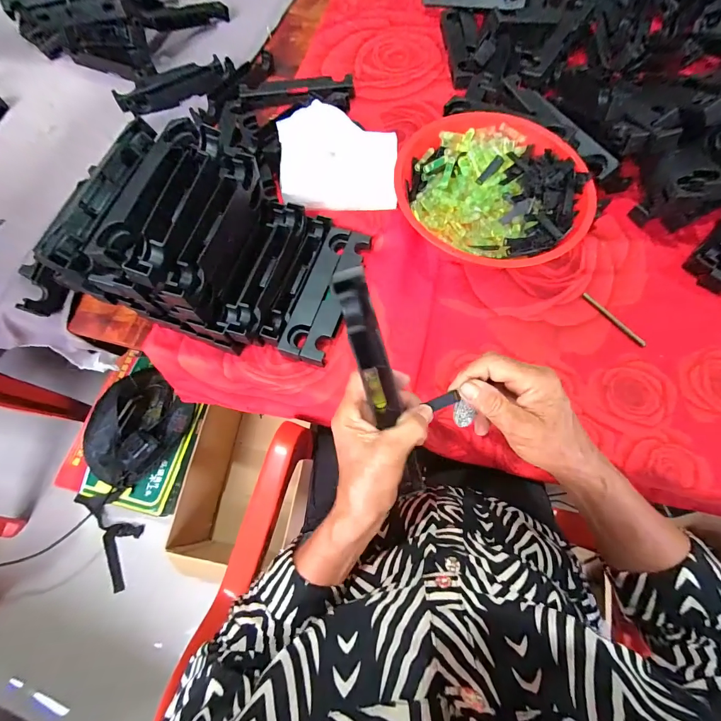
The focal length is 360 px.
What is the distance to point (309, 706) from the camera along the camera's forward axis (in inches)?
8.14

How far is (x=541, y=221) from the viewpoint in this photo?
0.451 m

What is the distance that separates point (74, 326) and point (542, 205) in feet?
2.117

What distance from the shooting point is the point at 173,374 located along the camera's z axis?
0.488 metres

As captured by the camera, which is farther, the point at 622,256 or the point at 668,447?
the point at 622,256

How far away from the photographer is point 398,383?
0.957ft

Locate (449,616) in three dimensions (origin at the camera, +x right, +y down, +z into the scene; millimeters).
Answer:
(61, 176, 246)

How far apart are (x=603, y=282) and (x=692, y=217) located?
0.159m

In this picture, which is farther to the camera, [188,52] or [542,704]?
[188,52]

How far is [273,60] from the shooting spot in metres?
0.674

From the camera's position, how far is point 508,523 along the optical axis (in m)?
0.393

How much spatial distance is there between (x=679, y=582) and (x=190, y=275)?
20.25 inches

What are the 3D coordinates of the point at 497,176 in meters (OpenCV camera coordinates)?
(0.186, -0.249, 0.483)

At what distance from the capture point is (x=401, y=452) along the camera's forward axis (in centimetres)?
26.2

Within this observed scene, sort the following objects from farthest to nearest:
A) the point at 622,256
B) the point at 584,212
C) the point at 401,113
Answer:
the point at 401,113, the point at 622,256, the point at 584,212

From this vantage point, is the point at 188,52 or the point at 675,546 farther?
the point at 188,52

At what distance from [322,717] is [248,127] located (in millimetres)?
718

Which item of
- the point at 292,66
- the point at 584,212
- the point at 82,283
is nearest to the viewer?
the point at 82,283

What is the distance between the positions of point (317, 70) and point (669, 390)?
773 mm

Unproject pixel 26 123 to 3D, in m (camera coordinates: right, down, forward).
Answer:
(-0.587, -0.417, 0.626)

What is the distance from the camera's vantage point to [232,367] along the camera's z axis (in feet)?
1.487

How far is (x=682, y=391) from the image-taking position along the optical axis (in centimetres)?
44.2

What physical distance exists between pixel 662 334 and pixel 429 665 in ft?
1.597
